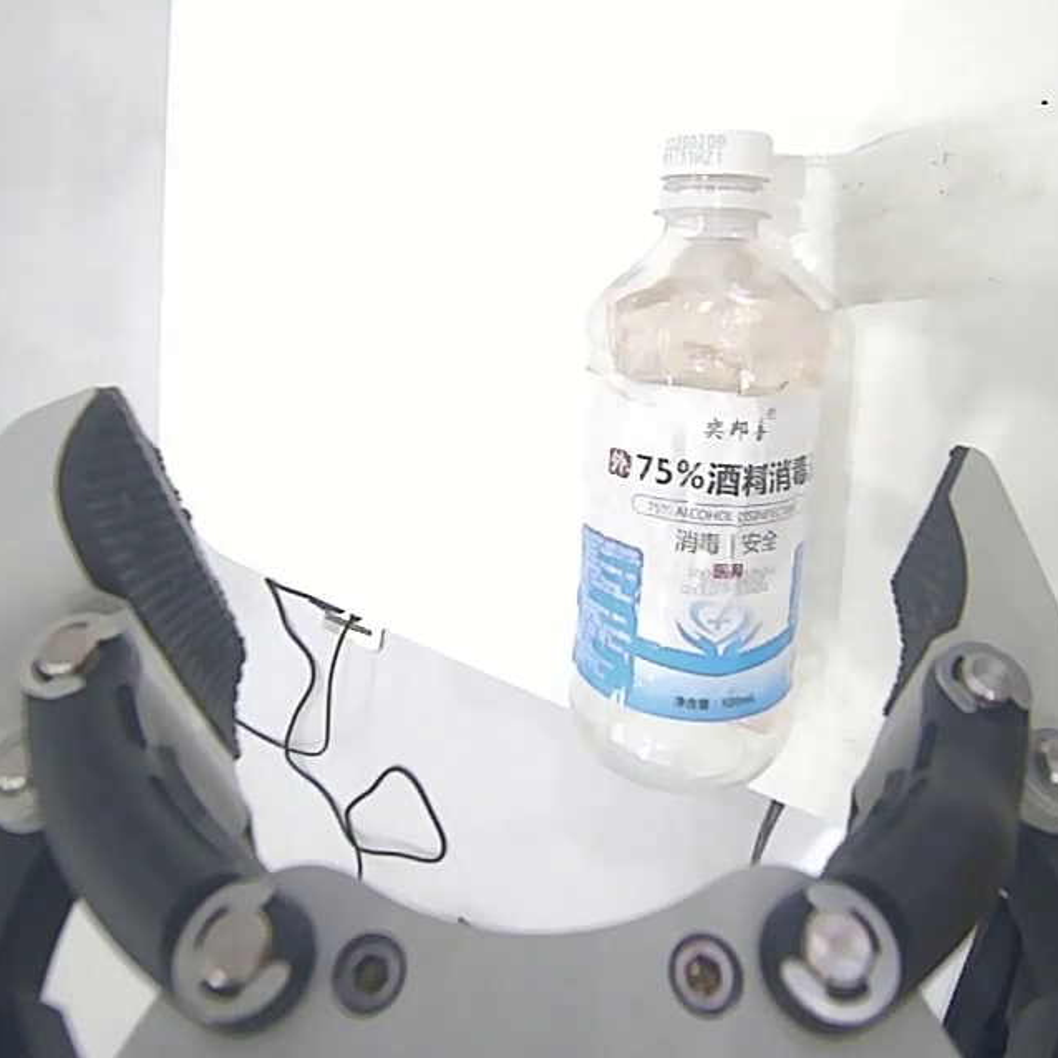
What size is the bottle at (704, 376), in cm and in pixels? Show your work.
Real size: about 17.3 cm
Opposite edges: (684, 786), (717, 133)
Apparent size = sqrt((717 - 684)^2 + (786 - 133)^2) = 654 px
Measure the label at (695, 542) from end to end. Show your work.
Real size: about 8.9 cm
Opposite edges: (686, 720), (703, 390)
Apparent size = sqrt((703 - 686)^2 + (720 - 390)^2) = 330 px
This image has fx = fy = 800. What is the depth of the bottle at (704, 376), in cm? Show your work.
Depth = focal length * real size / apparent size = 800 * 17.3 / 654 = 21.2 cm
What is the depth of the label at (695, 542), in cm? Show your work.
Depth = focal length * real size / apparent size = 800 * 8.9 / 330 = 21.6 cm
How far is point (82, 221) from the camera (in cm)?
122.6
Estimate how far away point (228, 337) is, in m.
0.339
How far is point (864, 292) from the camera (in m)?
0.232
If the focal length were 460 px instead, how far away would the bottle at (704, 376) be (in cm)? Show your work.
Depth = focal length * real size / apparent size = 460 * 17.3 / 654 = 12.2 cm
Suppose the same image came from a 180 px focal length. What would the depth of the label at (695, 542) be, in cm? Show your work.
Depth = focal length * real size / apparent size = 180 * 8.9 / 330 = 4.9 cm
